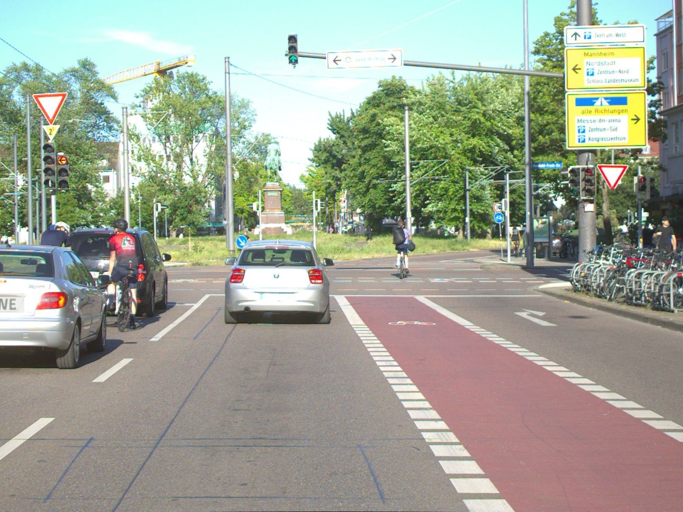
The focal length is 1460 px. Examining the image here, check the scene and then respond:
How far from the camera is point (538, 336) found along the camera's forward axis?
22.4 m

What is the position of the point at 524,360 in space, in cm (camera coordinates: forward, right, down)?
(1792, 224, 127)

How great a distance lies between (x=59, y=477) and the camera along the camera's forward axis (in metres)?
9.30

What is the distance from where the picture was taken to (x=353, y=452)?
10365 mm

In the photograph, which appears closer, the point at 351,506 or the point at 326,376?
the point at 351,506

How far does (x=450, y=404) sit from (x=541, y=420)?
4.33 ft

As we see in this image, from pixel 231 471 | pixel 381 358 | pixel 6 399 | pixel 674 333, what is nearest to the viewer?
pixel 231 471

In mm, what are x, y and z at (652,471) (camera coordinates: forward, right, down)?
(9647, 2047, 1410)

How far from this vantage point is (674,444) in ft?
35.8

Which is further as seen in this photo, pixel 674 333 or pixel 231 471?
pixel 674 333

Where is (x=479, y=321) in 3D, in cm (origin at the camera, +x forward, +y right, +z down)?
(2600, 245, 116)

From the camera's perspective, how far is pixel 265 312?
2356 cm

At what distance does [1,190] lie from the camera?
78683mm

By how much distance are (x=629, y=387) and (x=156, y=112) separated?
179 ft

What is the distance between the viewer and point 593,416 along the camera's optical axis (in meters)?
12.5

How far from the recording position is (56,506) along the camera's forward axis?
27.2 feet

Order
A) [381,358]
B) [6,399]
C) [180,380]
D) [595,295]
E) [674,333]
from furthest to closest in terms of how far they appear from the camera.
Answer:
[595,295]
[674,333]
[381,358]
[180,380]
[6,399]

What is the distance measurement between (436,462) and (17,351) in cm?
778

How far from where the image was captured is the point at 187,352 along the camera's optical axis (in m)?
19.2

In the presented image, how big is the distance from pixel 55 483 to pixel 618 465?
12.2 feet

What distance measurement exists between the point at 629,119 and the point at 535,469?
101ft

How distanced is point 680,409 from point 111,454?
551cm

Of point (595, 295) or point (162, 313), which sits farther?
point (595, 295)
